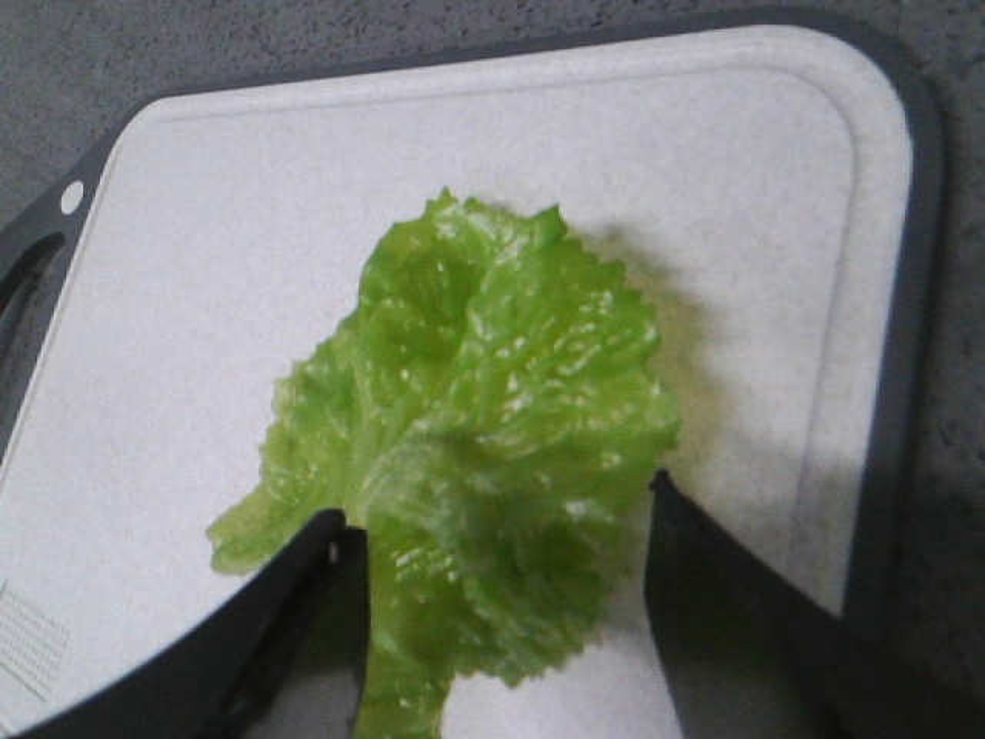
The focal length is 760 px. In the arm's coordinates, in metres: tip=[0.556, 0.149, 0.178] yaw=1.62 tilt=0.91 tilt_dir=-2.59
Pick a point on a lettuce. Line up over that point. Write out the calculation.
Lettuce: at (484, 416)
Spot straight below the gripper: (599, 578)
Gap right in the picture ≈ -0.018 m
Gap up in the picture ≈ 0.032 m
Picture right, in the arm's axes = (cos(yaw), sin(yaw)) = (cos(1.62), sin(1.62)) = (-0.049, 0.999)
Picture up, in the arm's axes = (-sin(yaw), cos(yaw)) = (-0.999, -0.049)
Move = gap right × picture right + gap up × picture up = -0.018 × (-0.049, 0.999) + 0.032 × (-0.999, -0.049) = (-0.031, -0.020) m
New position = tip + move = (0.556, 0.149) + (-0.031, -0.020) = (0.525, 0.129) m
Distance to move = √((-0.031)² + (-0.020)²) = 0.037 m
Lined up before the move (within 0.02 m)? 0.037 ≥ 0.02, so no
